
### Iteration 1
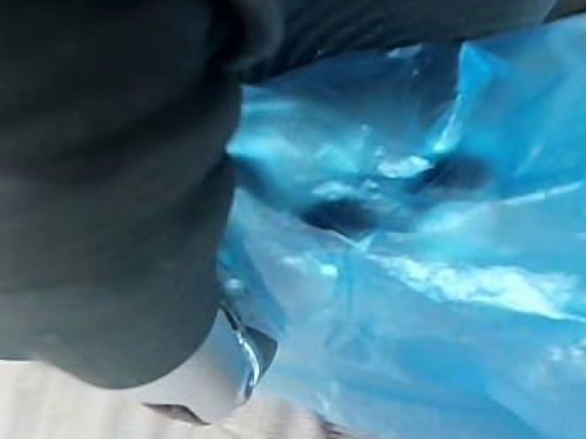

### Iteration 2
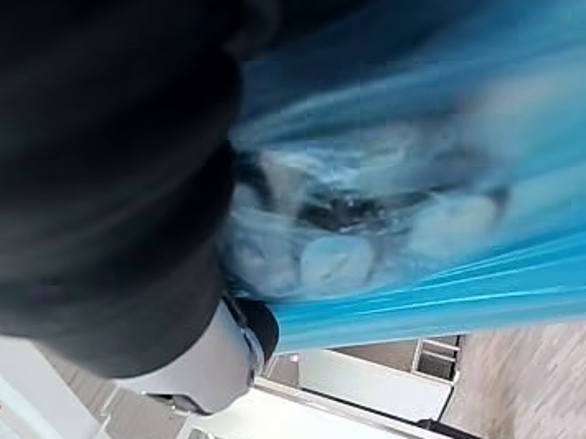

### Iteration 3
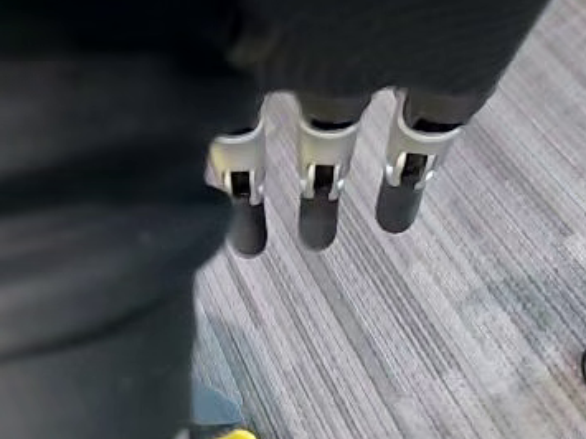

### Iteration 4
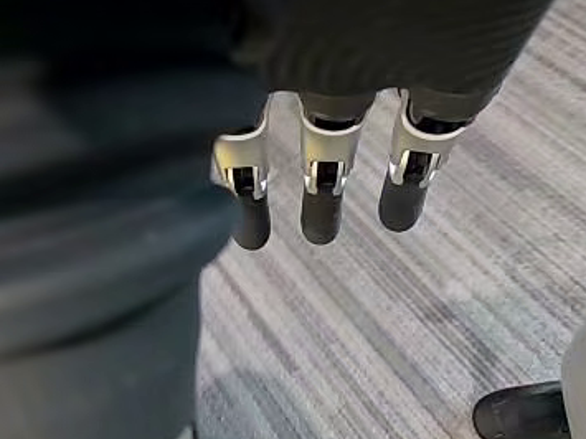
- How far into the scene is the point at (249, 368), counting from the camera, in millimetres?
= 673
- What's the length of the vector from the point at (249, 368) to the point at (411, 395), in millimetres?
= 223
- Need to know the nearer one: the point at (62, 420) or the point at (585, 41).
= point at (62, 420)
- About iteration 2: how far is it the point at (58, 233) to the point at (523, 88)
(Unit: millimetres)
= 73
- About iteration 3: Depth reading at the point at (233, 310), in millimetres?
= 717
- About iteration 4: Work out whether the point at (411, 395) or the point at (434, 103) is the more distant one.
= point at (411, 395)
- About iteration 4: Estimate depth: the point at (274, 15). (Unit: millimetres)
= 63
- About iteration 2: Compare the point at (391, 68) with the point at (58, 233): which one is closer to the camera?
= point at (58, 233)
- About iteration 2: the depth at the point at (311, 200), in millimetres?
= 93
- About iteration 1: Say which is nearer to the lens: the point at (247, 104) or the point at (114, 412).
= point at (247, 104)
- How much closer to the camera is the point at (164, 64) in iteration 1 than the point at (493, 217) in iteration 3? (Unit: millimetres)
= 550
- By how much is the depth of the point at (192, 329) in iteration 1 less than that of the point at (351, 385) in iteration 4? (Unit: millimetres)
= 517
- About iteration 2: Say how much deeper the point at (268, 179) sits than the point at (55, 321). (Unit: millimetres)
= 24
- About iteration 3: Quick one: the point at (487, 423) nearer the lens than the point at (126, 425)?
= no
